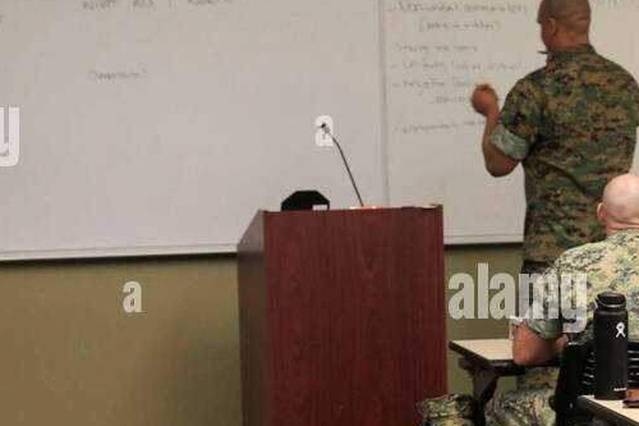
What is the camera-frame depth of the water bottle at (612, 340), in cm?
420.7
